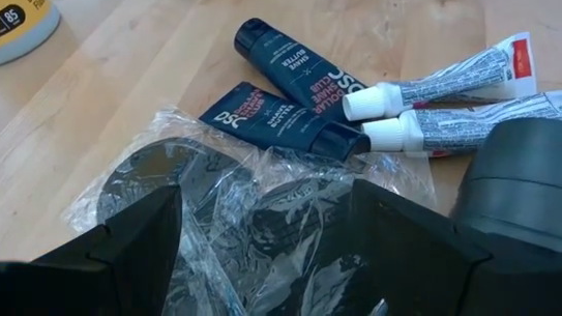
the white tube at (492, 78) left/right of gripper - right
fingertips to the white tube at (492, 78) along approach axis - 0.073 metres
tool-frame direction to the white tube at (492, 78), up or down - up
